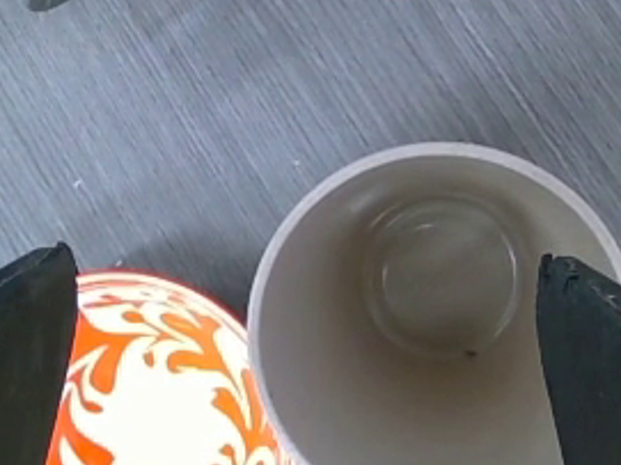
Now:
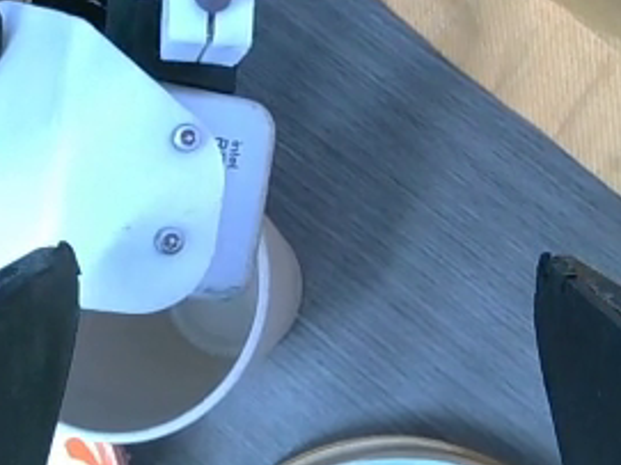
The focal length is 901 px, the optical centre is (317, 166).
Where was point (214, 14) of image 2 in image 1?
moved
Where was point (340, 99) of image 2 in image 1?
out of view
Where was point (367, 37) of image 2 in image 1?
out of view
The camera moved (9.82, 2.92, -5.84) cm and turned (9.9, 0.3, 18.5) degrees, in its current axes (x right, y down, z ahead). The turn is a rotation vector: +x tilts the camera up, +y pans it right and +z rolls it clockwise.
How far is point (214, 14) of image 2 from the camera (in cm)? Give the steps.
In image 1: it moved, so can't triangulate
Estimated depth ≈ 16.0 cm
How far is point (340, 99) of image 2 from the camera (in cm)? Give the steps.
In image 1: out of view, so can't triangulate
Estimated depth ≈ 37.7 cm
